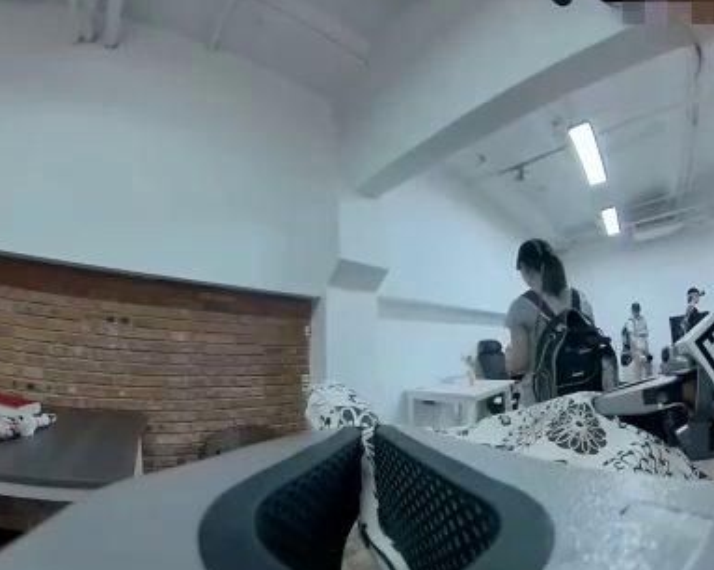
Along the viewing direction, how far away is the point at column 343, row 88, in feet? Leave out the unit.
4.8
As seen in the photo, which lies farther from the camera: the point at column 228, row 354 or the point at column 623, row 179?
point at column 623, row 179
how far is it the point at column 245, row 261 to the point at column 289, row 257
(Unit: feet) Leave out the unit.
0.7
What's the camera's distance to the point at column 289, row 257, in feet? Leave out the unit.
4.0
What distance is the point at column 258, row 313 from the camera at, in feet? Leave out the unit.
4.0
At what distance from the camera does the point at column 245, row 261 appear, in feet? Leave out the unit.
3.6
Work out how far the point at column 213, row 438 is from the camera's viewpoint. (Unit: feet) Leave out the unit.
3.4
